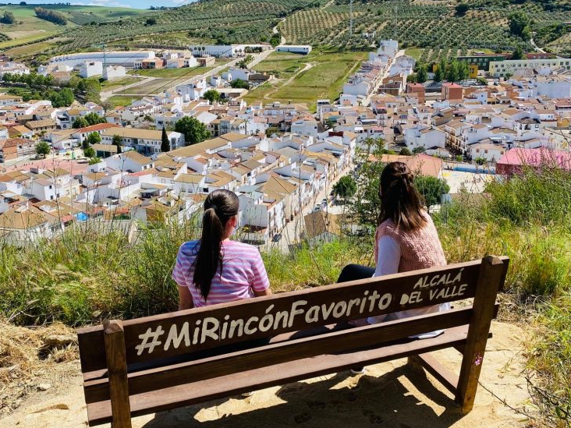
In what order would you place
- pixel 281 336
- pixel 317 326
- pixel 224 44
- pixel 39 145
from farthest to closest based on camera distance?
1. pixel 224 44
2. pixel 39 145
3. pixel 281 336
4. pixel 317 326

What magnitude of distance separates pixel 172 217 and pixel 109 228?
1.43ft

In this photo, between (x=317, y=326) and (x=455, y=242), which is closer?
(x=317, y=326)

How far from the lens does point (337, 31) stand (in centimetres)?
7777

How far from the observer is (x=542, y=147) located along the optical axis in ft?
16.3

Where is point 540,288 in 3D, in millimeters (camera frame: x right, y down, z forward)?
(1382, 400, 2864)

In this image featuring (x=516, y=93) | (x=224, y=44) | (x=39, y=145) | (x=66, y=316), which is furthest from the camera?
(x=224, y=44)

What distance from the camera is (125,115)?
4470cm

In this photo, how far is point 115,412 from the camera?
143 centimetres

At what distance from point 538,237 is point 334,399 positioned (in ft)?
6.16

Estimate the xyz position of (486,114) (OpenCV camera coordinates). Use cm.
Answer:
(1339, -662, 3501)

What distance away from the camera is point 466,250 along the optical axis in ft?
10.9

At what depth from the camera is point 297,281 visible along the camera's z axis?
3.11 meters

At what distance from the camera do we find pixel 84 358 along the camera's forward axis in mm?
1344

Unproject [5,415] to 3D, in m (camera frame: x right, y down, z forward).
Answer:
(-1.09, 0.79, 2.03)

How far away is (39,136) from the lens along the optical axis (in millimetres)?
40331

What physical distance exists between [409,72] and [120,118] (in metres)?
30.9

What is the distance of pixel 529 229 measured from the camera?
3.57 meters

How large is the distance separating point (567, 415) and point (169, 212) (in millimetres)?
2378

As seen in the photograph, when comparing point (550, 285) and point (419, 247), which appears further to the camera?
point (550, 285)

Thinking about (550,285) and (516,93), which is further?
(516,93)

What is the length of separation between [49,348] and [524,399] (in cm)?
207

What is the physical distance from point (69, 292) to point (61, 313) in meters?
0.11
